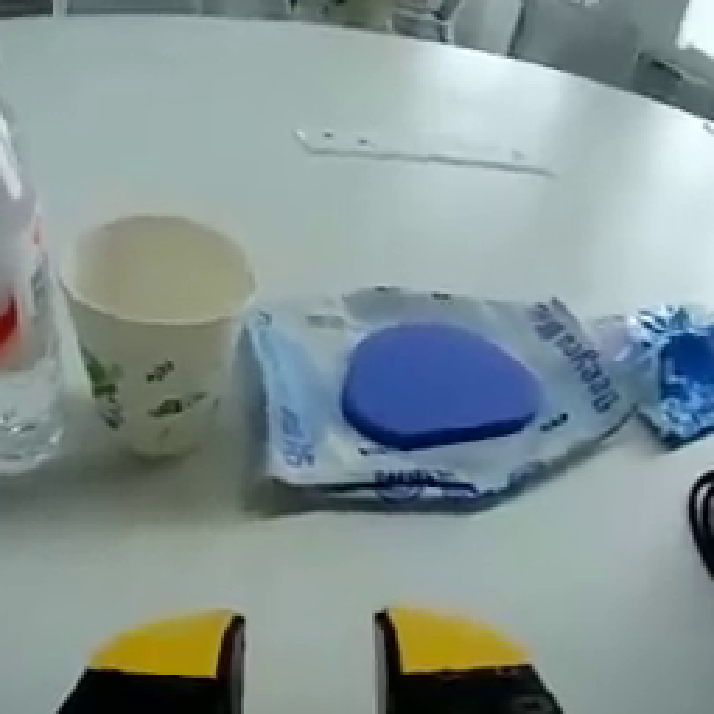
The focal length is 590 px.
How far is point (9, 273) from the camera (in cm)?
16.1
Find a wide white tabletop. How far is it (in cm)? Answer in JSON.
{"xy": [519, 110], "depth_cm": 77.4}
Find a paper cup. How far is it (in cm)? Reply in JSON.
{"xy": [155, 331], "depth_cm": 18.6}
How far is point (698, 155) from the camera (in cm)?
93.7
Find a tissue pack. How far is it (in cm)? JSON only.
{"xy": [690, 362], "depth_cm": 34.6}
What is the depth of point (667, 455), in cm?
29.7
